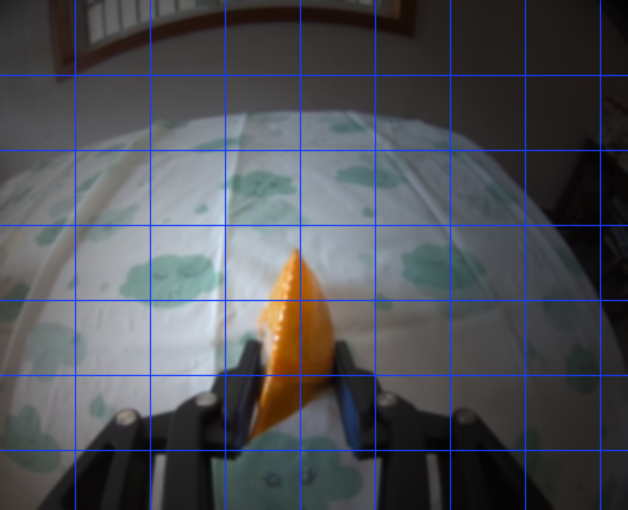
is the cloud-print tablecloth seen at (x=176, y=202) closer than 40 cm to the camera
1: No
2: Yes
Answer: 2
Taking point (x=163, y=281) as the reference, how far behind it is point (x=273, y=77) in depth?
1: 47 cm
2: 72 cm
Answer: 2
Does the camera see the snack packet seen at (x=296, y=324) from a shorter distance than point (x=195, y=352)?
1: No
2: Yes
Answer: 2
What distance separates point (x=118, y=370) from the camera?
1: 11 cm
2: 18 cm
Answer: 1
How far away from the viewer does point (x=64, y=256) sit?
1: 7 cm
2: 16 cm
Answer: 2
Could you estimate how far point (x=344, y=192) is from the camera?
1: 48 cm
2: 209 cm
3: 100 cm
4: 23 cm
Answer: 4
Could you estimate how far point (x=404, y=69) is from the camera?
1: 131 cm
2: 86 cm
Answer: 2
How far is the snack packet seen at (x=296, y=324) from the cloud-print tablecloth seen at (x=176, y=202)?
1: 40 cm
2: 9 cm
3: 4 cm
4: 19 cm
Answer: 4
